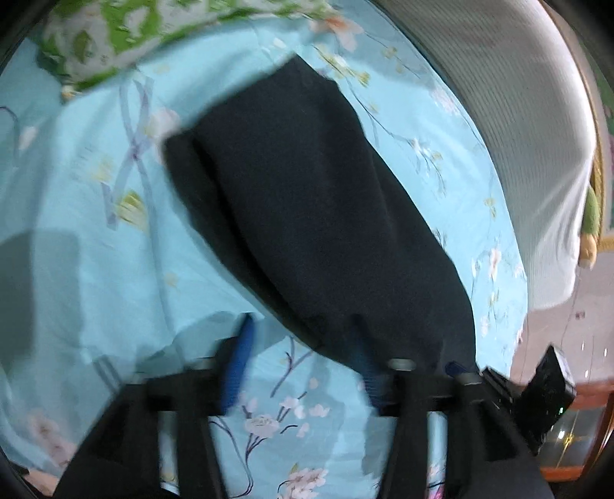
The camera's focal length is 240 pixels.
### what is distance between the surface at column 496, row 318 and the surface at column 265, row 384
about 63.5 cm

### what is distance between the surface at column 369, row 127 and the surface at column 134, row 190
about 24.0 cm

### what is distance between the surface at column 463, row 167 and the surface at column 281, row 402
about 46.0 cm

### Which object has the greater depth, the surface at column 265, row 384 or the surface at column 369, row 127?
the surface at column 369, row 127

### In this image, which is closer: the surface at column 393, row 121 or the surface at column 281, row 402?
the surface at column 281, row 402

### Can you tell if the surface at column 463, row 167 is closer to the camera than the surface at column 496, row 318? Return a boolean.
true

### depth of the surface at column 134, row 190
about 10.3 cm

